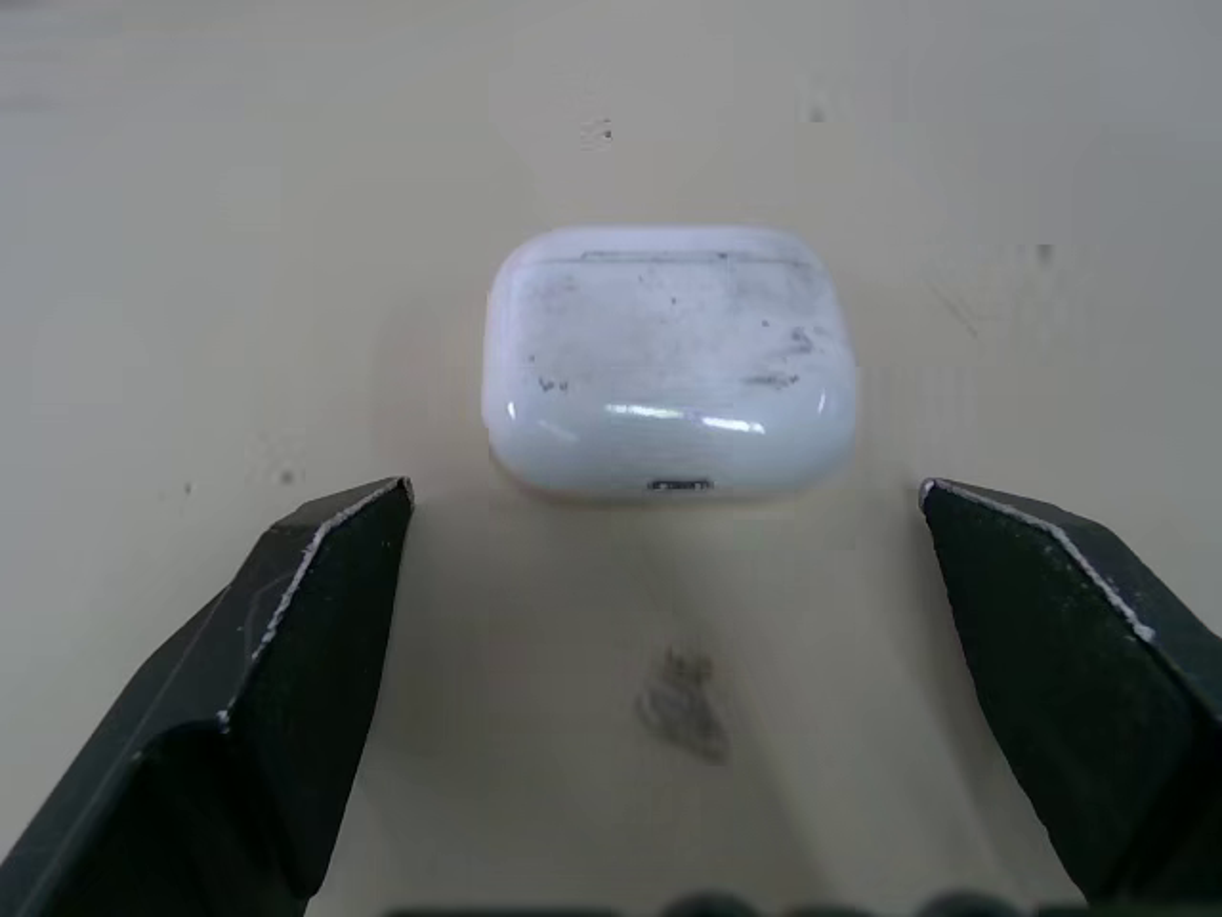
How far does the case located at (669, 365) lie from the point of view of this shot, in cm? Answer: 9.6
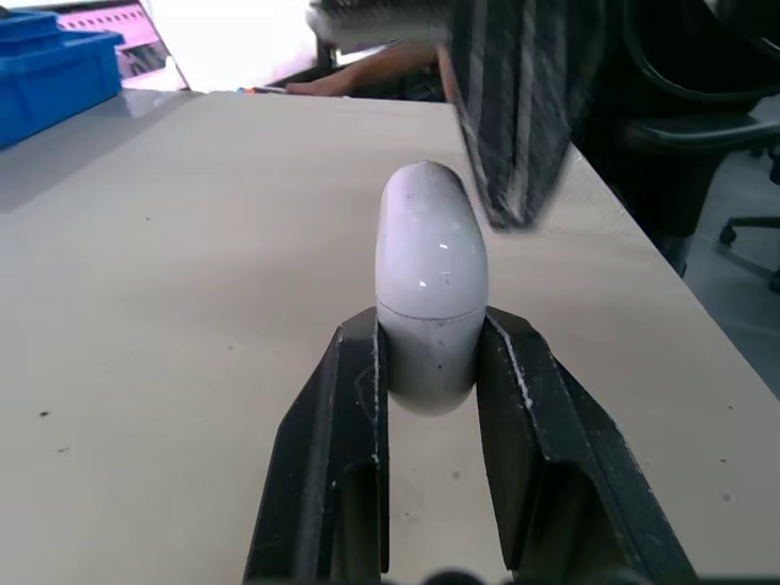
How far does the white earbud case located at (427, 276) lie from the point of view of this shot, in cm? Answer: 7.7
